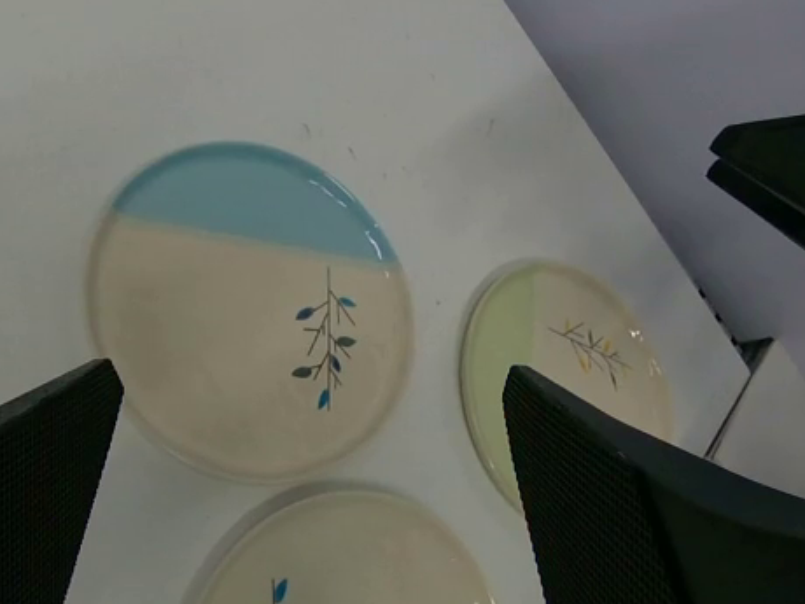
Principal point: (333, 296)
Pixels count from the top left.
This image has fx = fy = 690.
<question>What translation vector, in inches, points from the camera to the twig drawing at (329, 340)? Axes: x forward, y left, z up.</question>
<answer>(16.7, 0.1, -1.1)</answer>
